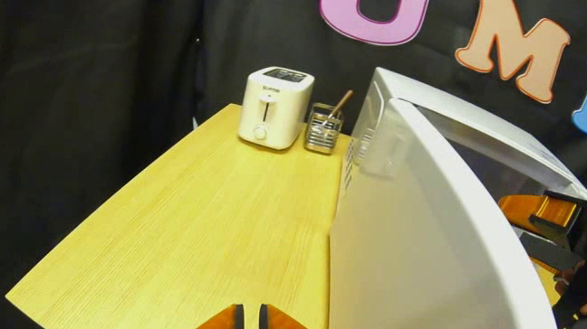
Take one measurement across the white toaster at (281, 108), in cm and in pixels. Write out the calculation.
Physical span: about 13.7 cm
Endpoints: (243, 99), (305, 115)
Span in the image = sqrt((305 - 243)^2 + (115 - 99)^2) = 64 px
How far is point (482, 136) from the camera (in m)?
0.265
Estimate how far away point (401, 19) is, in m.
0.546
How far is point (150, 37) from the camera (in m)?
0.579
